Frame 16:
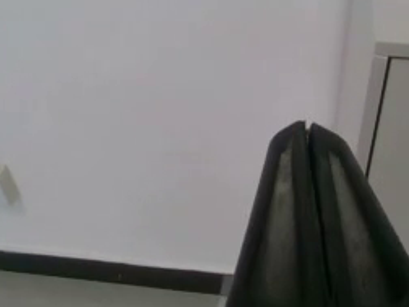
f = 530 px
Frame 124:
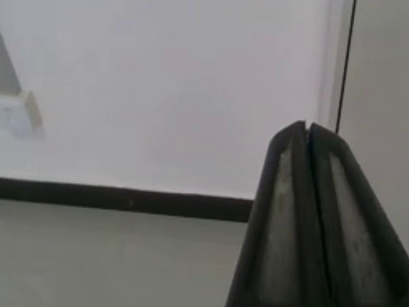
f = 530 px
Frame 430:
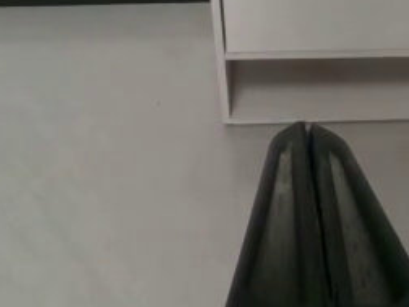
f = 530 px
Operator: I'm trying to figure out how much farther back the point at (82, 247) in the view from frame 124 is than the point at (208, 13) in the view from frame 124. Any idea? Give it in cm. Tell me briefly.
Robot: My estimate is 25.1 cm.
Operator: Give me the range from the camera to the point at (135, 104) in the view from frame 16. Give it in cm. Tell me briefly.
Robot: It's about 65.2 cm away.
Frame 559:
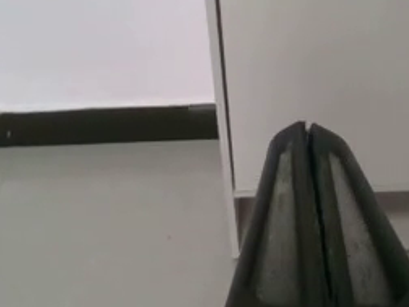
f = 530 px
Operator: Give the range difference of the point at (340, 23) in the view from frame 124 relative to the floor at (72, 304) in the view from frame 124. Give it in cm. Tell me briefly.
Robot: Estimated -47.8 cm.
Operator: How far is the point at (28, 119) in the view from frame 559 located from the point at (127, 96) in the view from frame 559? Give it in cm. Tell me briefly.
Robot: Looks like 14.9 cm.
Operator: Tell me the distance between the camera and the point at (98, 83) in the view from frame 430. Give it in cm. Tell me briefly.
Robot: About 69.7 cm from the camera.
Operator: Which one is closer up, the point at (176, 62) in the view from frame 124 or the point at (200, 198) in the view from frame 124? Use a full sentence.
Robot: The point at (176, 62) in the view from frame 124 is closest.
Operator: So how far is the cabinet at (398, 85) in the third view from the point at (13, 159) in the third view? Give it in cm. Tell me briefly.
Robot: approx 46.4 cm
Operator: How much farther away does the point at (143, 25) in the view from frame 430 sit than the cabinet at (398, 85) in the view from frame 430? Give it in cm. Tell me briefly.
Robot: That's about 11.9 cm.
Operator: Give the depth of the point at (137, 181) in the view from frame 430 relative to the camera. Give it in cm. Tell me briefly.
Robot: Roughly 61.1 cm from the viewpoint.
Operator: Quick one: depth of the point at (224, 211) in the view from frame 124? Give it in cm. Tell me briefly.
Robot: It's about 98.3 cm away.
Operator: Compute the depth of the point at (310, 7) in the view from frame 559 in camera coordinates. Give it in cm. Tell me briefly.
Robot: The depth is 40.8 cm.
